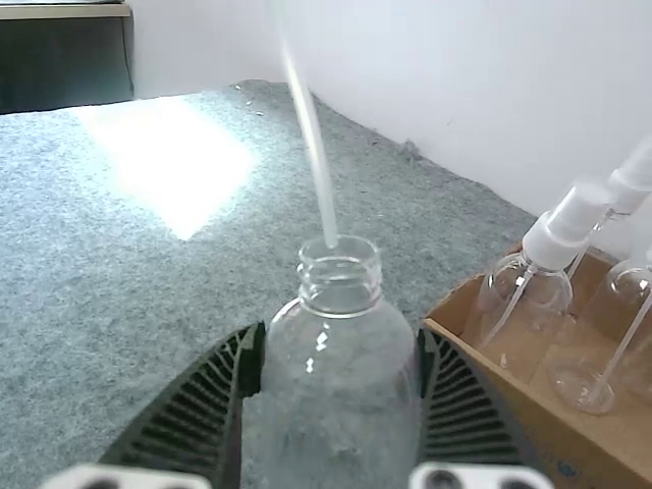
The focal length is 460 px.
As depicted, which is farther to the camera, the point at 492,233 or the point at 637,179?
the point at 492,233

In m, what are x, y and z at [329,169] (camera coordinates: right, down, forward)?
(-0.007, -0.082, 0.494)

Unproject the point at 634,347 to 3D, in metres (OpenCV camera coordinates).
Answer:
(0.189, 0.065, 0.292)

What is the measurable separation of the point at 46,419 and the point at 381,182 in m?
0.355

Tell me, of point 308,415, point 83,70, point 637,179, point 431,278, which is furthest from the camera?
point 83,70

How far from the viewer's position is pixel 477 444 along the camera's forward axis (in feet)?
0.275

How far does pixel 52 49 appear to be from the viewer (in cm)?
108.0

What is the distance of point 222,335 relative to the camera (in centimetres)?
28.7

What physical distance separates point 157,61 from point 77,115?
0.615m

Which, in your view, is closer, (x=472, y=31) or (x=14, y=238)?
(x=14, y=238)

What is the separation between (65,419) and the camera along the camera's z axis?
0.758 feet

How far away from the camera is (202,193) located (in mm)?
420

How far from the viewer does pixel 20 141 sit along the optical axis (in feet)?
1.464

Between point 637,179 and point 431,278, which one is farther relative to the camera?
point 431,278

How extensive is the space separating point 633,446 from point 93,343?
32.0cm

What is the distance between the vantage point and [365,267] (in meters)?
0.118

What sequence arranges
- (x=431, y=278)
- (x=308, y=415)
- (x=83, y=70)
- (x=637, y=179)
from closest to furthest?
(x=308, y=415), (x=637, y=179), (x=431, y=278), (x=83, y=70)

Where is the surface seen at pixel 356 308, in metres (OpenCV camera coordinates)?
(0.005, 0.016, 0.116)

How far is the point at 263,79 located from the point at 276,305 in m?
0.486

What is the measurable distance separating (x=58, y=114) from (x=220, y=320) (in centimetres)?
36.6

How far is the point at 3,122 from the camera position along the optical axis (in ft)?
1.552

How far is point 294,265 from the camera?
35.5 centimetres

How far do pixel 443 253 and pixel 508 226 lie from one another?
9.5cm
